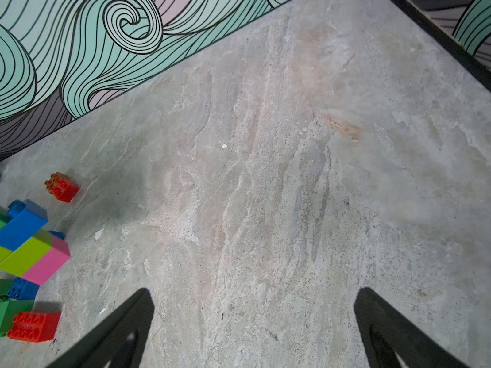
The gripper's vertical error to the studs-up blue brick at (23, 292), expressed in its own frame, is 19.9cm down.
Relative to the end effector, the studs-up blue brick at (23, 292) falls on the left.
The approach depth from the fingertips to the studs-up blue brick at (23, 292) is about 15.1cm.
